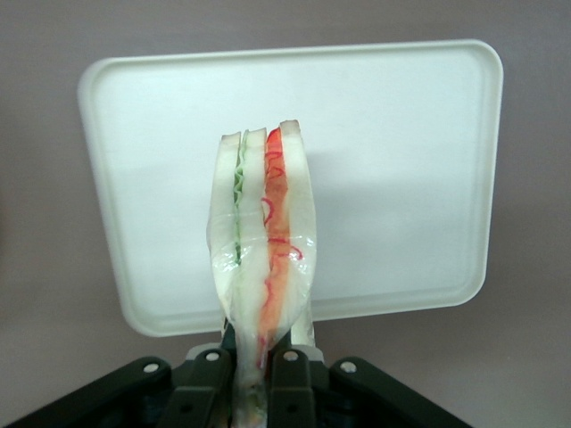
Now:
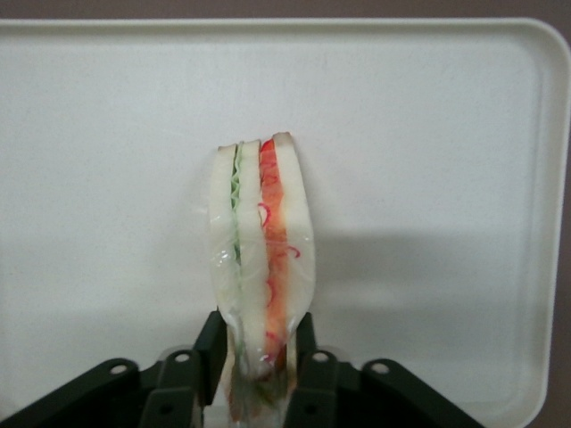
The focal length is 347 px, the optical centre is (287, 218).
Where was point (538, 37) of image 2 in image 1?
[482, 51]
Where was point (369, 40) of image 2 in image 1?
[374, 56]
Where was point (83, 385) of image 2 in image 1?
on the gripper
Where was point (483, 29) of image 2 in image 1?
[447, 46]
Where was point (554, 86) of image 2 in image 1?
[492, 82]
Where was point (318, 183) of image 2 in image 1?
[343, 154]
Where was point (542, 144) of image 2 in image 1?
[484, 120]
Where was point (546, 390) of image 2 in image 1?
[485, 275]
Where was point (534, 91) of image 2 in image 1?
[480, 86]
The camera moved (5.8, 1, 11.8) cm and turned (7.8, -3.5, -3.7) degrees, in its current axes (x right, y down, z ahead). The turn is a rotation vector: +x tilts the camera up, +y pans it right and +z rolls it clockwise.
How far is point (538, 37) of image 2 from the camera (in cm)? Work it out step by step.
Match in image 1: (482, 51)
Lens distortion: small
Corrected for the turn = (482, 51) rotated by (-7.8, 3.5, 3.7) degrees = (509, 114)
Shift in y = 114 - 37 = 77 px
Pixels from centre = 114 - 218 = -104 px
Depth = (focal length * move down - pixels from centre * move ahead) / shift = (347 * 1 - (-104) * 11.8) / 77 = (347 - (-1227.2)) / 77 = 1574.2 / 77 = 20.4 cm
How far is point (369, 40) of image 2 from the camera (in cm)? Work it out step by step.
Match in image 1: (374, 56)
Lens distortion: small
Corrected for the turn = (374, 56) rotated by (-7.8, 3.5, 3.7) degrees = (400, 114)
Shift in y = 114 - 40 = 74 px
Pixels from centre = 114 - 218 = -104 px
Depth = (focal length * move down - pixels from centre * move ahead) / shift = (347 * 1 - (-104) * 11.8) / 74 = (347 - (-1227.2)) / 74 = 1574.2 / 74 = 21.3 cm
